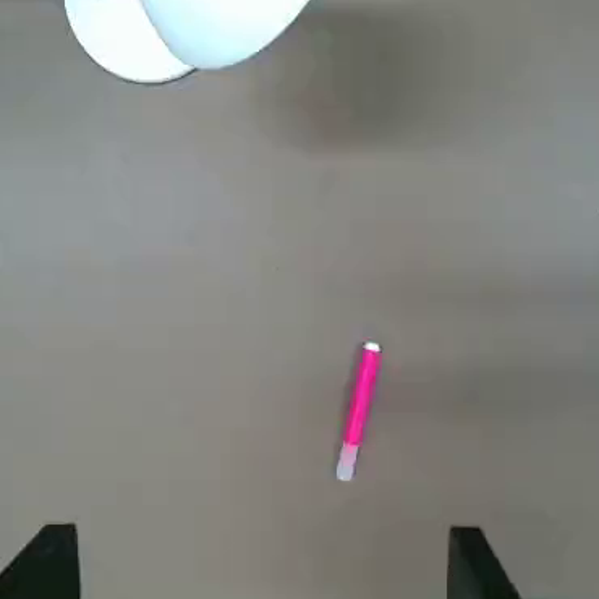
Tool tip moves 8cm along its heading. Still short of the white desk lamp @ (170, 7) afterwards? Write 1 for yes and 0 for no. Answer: 1
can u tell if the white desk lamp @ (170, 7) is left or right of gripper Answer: left
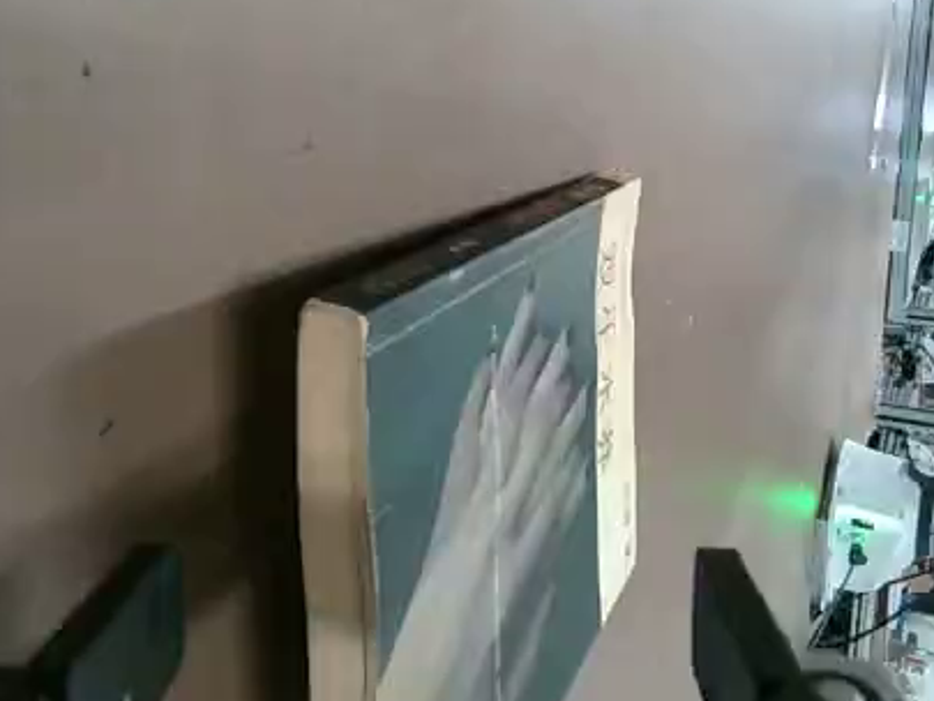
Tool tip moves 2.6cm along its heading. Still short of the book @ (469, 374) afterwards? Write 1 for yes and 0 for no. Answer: 1
